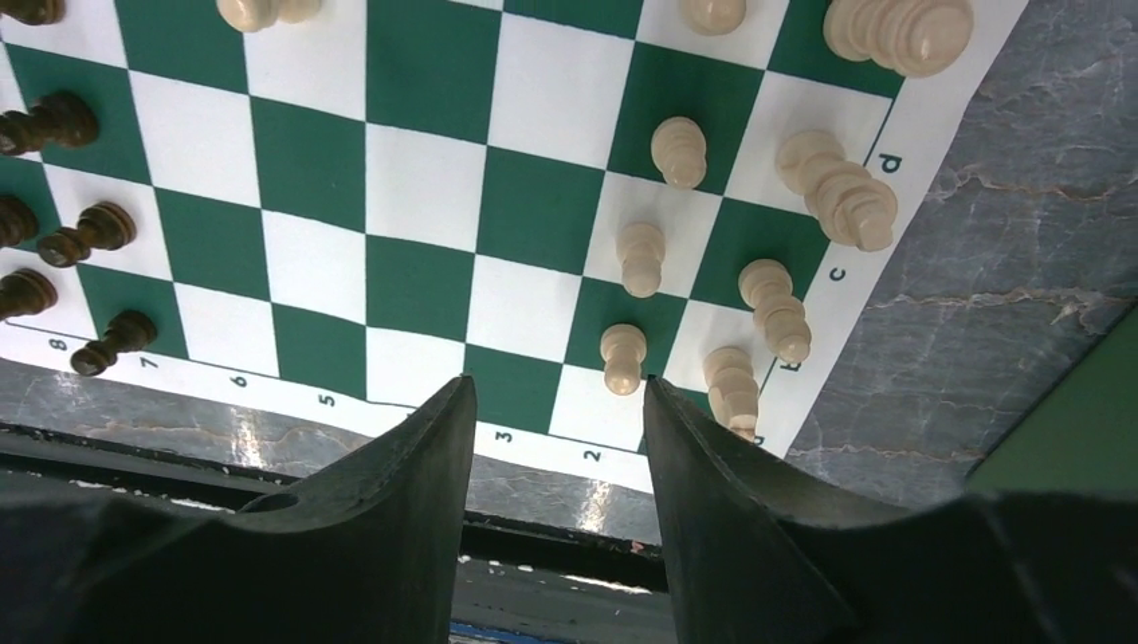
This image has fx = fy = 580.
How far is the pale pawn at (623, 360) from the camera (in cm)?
19.9
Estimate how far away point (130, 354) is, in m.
0.233
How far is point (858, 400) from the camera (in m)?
0.215
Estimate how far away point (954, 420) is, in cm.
21.6
